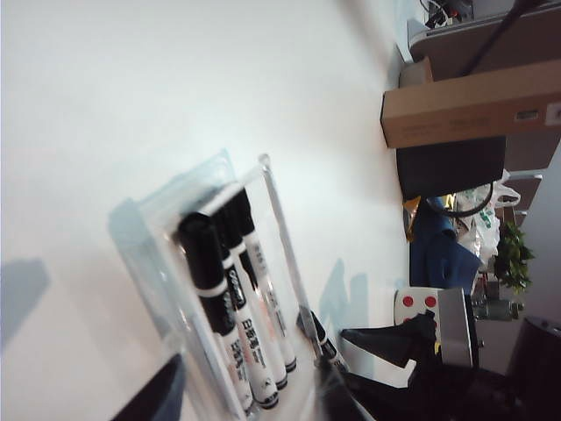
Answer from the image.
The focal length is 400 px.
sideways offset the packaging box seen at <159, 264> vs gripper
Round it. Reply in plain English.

The lateral move that lines the hand up with the packaging box seen at <159, 264> is 6 centimeters left.

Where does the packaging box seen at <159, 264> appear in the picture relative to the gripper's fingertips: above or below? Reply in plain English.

The packaging box seen at <159, 264> appears above the gripper's fingertips in the picture.

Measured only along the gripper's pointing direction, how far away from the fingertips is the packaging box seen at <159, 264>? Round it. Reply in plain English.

The forward distance from the fingertips along the approach axis to the packaging box seen at <159, 264> is 10 centimeters.

